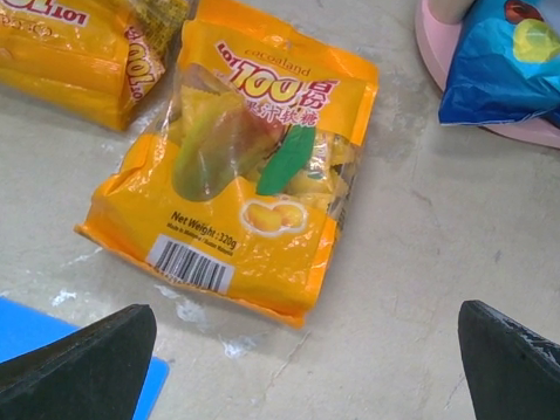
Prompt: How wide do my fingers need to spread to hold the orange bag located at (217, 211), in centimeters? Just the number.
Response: 10.6

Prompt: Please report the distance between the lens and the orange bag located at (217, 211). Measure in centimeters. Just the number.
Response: 26.4

